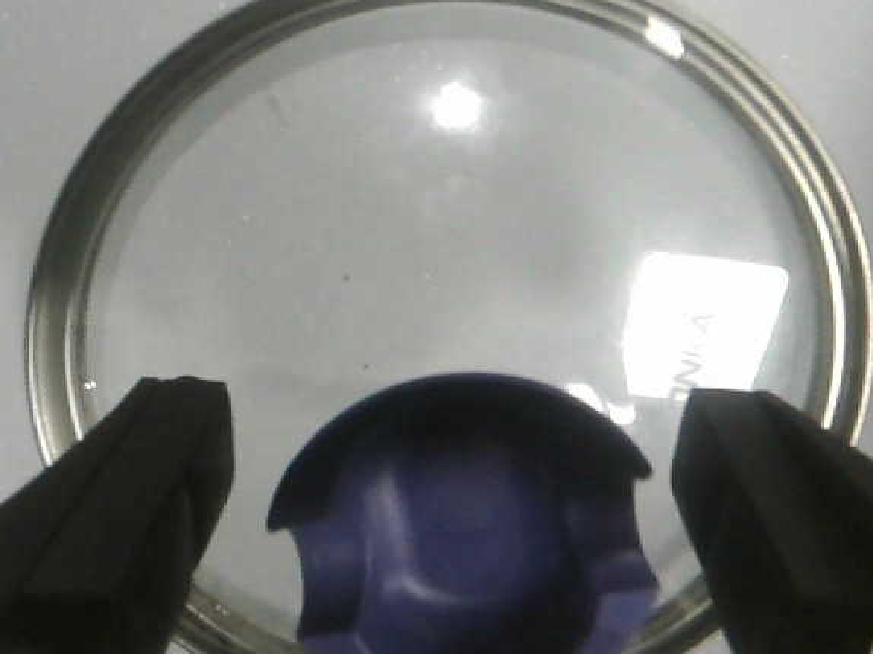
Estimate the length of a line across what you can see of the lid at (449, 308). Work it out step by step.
Physical size ~ 17.8 cm
Endpoints: (30, 310), (870, 306)
Size in pixels = sqrt((870 - 30)**2 + (310 - 306)**2) = 840 px
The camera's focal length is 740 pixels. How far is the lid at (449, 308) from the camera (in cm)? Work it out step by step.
Distance from the camera = focal length * physical size / size in pixels = 740 * 17.8 / 840 = 15.7 cm
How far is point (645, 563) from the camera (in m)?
0.118
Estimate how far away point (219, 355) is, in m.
0.164
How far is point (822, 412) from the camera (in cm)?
16.9
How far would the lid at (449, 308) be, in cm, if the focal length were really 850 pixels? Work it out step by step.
Distance from the camera = focal length * physical size / size in pixels = 850 * 17.8 / 840 = 18.0 cm
